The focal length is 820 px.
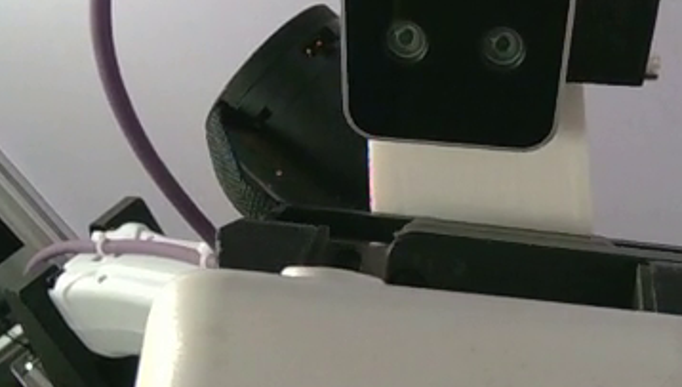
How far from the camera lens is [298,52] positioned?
246 millimetres

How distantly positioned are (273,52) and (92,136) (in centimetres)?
67.1

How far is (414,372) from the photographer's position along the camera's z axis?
0.072 m

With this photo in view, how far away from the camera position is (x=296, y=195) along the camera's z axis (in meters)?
0.252

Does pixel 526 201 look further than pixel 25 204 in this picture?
No

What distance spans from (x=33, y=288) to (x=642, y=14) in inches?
15.13

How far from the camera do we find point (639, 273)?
14.3 centimetres

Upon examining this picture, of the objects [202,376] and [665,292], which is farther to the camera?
[665,292]

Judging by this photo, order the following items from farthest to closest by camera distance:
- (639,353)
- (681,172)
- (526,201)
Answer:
(681,172) → (526,201) → (639,353)

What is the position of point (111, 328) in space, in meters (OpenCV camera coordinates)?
(-0.119, 0.071, 0.433)

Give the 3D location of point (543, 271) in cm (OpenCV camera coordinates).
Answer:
(3.7, 1.4, 14.8)

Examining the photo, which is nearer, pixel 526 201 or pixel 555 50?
pixel 555 50

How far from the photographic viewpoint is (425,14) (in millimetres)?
158

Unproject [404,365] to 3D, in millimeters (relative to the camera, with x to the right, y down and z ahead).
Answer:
(6, 15, 72)

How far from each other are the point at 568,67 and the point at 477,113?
0.065 ft

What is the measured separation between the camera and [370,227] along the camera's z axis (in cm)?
16.7

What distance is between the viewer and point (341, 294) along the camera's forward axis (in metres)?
0.076

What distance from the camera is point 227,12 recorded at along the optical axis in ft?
2.503

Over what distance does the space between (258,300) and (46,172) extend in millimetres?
885

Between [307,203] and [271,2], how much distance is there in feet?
1.716

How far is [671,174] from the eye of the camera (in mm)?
682

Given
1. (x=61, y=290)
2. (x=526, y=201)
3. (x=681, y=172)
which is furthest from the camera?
(x=681, y=172)

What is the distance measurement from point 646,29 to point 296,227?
7.5 centimetres
